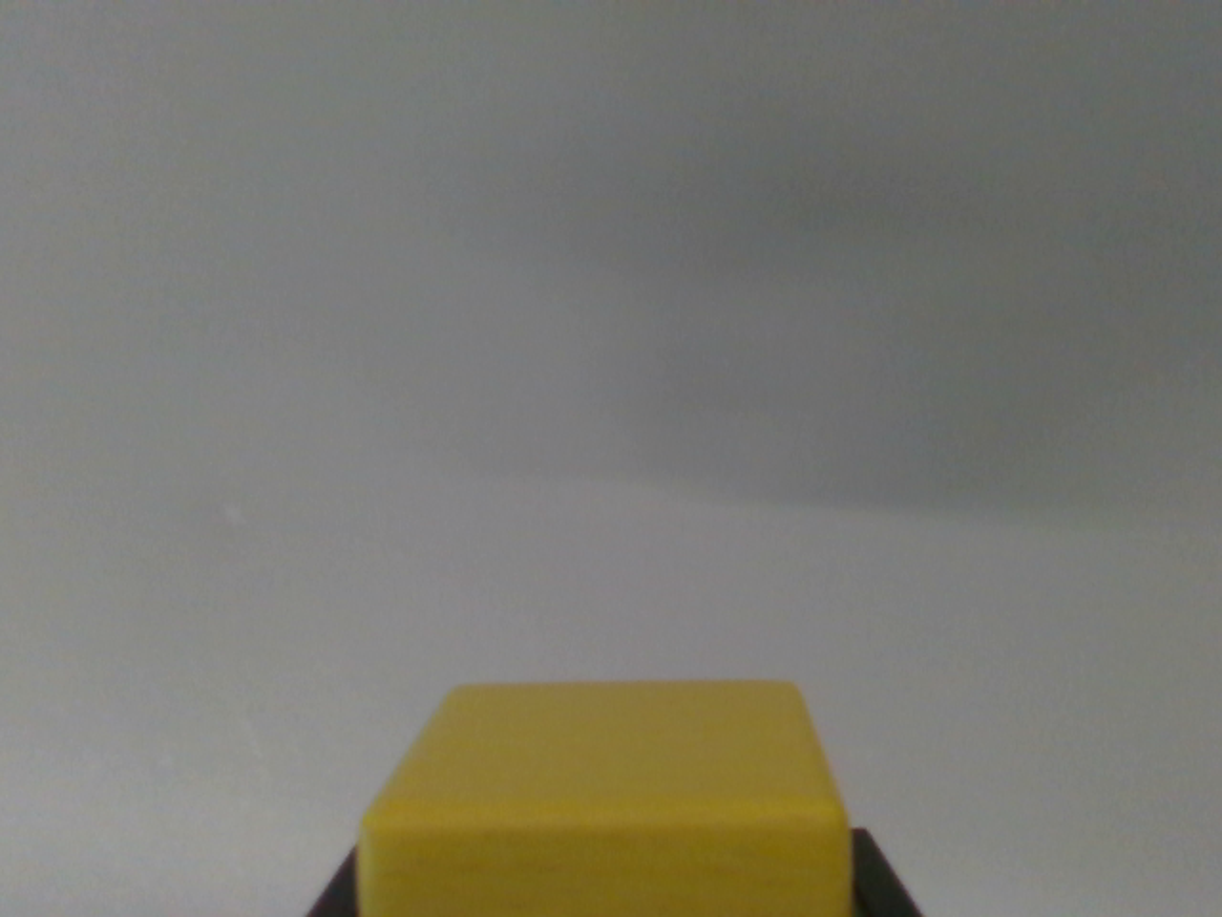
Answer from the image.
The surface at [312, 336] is 0.0 inches above the table.
